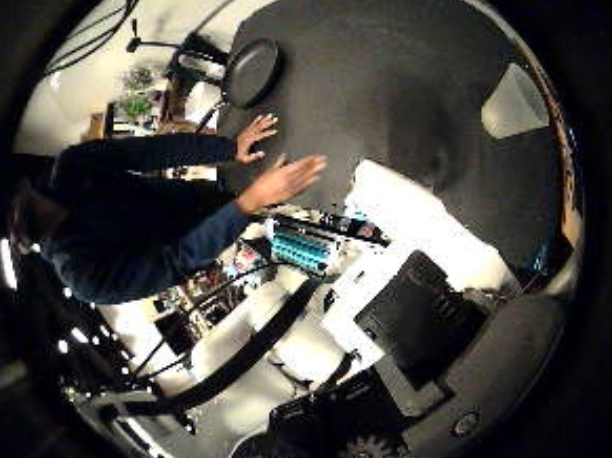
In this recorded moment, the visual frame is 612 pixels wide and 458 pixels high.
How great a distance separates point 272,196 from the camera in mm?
368

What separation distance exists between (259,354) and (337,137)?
459 mm

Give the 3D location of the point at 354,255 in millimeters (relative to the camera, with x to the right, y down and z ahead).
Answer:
(140, 77, 458)

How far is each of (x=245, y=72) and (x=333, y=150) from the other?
1.586 feet

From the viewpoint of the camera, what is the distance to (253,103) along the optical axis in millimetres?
401

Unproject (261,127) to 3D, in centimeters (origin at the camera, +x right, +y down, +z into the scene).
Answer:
(-12.3, -28.9, 39.5)

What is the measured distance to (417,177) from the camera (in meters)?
0.272

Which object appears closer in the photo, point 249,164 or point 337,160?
point 337,160

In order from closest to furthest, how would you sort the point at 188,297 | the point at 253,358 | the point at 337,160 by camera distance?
the point at 253,358 → the point at 337,160 → the point at 188,297

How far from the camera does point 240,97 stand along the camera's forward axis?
0.436 m

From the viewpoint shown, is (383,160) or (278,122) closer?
(383,160)

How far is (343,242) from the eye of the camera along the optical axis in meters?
0.470

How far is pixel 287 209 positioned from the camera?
5.103 feet

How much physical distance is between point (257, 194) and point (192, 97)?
3.865 ft

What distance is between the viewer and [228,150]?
0.417 m

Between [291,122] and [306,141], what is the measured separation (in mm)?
77

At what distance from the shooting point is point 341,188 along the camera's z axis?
1.181 feet
